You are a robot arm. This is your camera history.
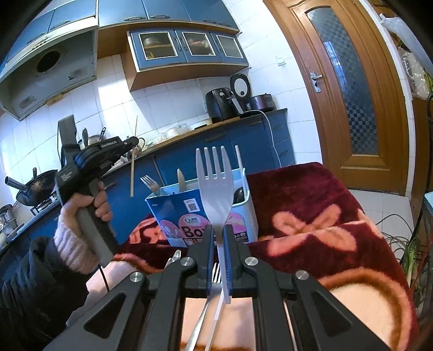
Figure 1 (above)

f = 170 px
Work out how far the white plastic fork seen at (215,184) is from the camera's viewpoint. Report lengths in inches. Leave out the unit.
5.4
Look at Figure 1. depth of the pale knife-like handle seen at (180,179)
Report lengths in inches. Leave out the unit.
11.8
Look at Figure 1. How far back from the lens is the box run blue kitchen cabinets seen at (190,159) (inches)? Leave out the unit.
32.4
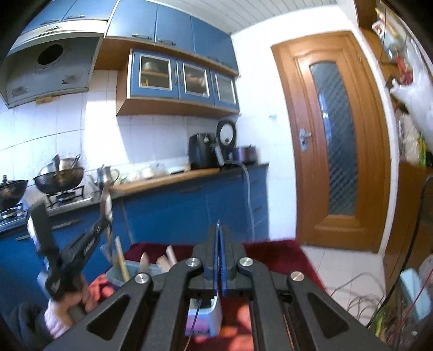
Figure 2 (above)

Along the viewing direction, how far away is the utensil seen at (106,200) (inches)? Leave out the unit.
10.1
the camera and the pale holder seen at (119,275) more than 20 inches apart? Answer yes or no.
No
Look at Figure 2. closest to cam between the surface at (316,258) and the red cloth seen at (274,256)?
red cloth seen at (274,256)
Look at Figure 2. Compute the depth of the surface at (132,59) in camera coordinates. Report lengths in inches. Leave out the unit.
28.7
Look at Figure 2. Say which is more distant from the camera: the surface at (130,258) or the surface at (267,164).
surface at (267,164)
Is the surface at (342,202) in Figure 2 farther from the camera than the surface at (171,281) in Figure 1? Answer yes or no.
Yes
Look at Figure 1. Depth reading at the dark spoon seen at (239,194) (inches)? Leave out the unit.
11.3
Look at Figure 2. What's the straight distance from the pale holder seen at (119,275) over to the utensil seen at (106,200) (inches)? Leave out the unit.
5.8
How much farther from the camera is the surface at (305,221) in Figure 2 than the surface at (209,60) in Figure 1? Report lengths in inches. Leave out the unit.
10.4
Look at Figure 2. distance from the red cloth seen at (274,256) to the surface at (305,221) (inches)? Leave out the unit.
42.8
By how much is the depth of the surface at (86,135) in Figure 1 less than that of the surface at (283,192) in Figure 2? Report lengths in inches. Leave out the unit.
37.8
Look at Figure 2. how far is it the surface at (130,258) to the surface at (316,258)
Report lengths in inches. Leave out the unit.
52.2
